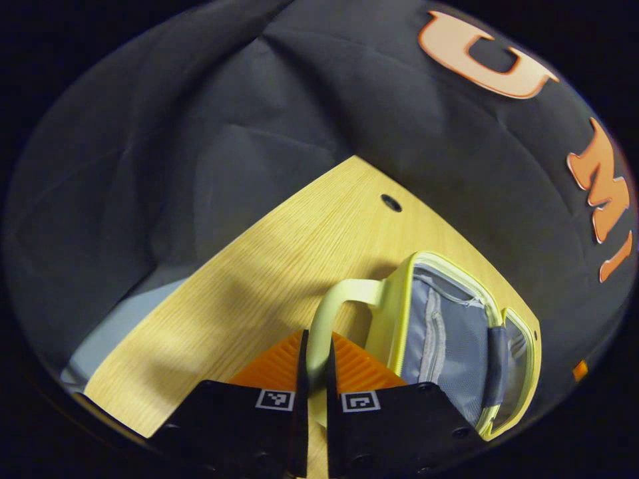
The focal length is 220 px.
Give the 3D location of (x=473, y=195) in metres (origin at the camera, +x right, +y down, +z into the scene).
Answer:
(0.397, -0.132, 0.434)

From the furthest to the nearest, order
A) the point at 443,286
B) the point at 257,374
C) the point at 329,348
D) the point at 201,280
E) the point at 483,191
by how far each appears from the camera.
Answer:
the point at 483,191 → the point at 443,286 → the point at 201,280 → the point at 329,348 → the point at 257,374

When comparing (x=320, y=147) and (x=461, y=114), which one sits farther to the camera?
(x=320, y=147)

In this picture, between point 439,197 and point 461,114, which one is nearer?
point 461,114

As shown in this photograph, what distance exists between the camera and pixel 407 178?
19.80 inches

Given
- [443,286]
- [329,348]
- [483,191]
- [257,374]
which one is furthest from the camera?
[483,191]

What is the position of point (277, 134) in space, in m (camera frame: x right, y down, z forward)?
(-0.115, -0.328, 0.509)

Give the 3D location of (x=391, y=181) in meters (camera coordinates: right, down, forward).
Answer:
(0.193, -0.177, 0.528)

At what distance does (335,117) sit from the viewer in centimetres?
46.1

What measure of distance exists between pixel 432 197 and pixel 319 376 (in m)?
0.551

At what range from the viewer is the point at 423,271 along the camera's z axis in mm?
264

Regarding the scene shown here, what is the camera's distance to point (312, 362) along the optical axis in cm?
10.0

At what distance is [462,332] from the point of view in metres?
0.238

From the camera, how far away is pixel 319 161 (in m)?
0.553

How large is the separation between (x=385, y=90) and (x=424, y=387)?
0.554 metres

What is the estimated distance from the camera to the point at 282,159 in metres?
0.551

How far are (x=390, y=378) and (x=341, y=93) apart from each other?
0.580 metres

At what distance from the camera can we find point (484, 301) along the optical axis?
0.286 metres

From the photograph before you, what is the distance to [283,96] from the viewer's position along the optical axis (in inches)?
17.18

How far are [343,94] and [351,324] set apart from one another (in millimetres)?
542

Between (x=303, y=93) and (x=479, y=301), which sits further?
(x=303, y=93)

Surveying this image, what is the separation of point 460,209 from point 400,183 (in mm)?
188

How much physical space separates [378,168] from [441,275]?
373 millimetres
